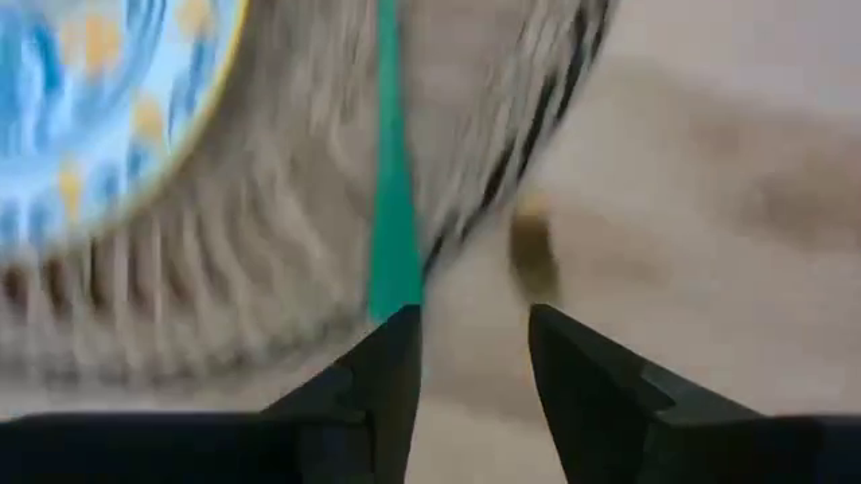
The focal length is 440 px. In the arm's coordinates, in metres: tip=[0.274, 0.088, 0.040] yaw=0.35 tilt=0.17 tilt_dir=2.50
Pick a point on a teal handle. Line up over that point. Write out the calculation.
Teal handle: pixel (396, 291)
Spot straight below the gripper: (477, 268)
Error right in the image ≈ -0.029 m
Error up in the image ≈ -0.010 m
Image right, in the arm's axes = (cos(yaw), sin(yaw)) = (cos(0.35), sin(0.35)) = (0.939, 0.343)
Image up, in the arm's axes = (-sin(yaw), cos(yaw)) = (-0.343, 0.939)
Move = error right × image right + error up × image up = -0.029 × (0.939, 0.343) + (-0.010) × (-0.343, 0.939) = (-0.024, -0.019) m
Goal = tip + move = (0.274, 0.088) + (-0.024, -0.019) = (0.250, 0.069) m
Distance to move = √((-0.024)² + (-0.019)²) = 0.031 m
Already lined up (within 0.02 m)? 0.031 ≥ 0.02, so no
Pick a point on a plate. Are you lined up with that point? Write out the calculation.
Plate: pixel (115, 65)
Spot straight below the gripper: (477, 268)
Error right in the image ≈ -0.116 m
Error up in the image ≈ 0.067 m
Image right, in the arm's axes = (cos(yaw), sin(yaw)) = (cos(0.35), sin(0.35)) = (0.939, 0.343)
Image up, in the arm's axes = (-sin(yaw), cos(yaw)) = (-0.343, 0.939)
Move = error right × image right + error up × image up = -0.116 × (0.939, 0.343) + 0.067 × (-0.343, 0.939) = (-0.132, 0.023) m
Goal = tip + move = (0.274, 0.088) + (-0.132, 0.023) = (0.142, 0.111) m
Distance to move = √((-0.132)² + 0.023²) = 0.134 m
Lined up (within 0.02 m)? 0.134 ≥ 0.02, so no
